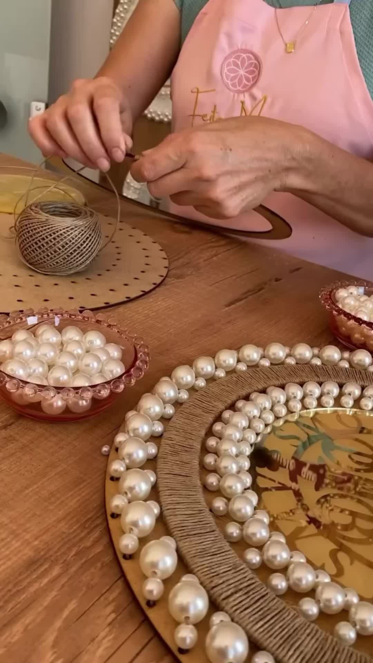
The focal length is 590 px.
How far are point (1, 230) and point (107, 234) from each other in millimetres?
111

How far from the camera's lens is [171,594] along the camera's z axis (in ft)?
0.80

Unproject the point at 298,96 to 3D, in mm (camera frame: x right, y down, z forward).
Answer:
(131, -274, 692)

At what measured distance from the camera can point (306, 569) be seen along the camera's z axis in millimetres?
269

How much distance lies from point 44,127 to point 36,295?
7.6 inches

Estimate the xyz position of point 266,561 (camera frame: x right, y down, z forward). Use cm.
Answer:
(4, 11, 28)

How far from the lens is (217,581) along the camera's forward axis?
0.26m

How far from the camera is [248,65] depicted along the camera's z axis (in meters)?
0.71

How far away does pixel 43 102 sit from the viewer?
4.89 ft

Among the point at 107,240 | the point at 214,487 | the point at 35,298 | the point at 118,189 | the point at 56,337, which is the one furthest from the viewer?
the point at 118,189

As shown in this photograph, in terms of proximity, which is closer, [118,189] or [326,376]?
[326,376]

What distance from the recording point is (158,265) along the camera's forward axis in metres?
0.60

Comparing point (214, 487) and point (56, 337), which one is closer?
point (214, 487)

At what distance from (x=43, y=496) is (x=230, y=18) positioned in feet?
2.01

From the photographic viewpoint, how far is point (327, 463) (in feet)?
1.15

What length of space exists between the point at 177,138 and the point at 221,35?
0.29 metres

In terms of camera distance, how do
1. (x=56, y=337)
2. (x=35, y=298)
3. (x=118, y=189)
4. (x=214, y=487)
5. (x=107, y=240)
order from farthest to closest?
(x=118, y=189) > (x=107, y=240) > (x=35, y=298) > (x=56, y=337) > (x=214, y=487)

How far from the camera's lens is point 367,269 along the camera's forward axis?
0.80m

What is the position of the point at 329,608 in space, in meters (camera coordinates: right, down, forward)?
(0.06, 0.12, 0.26)

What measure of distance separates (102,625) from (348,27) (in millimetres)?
660

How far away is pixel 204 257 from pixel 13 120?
1.09m

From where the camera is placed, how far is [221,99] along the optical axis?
0.73m

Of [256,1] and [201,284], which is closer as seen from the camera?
[201,284]
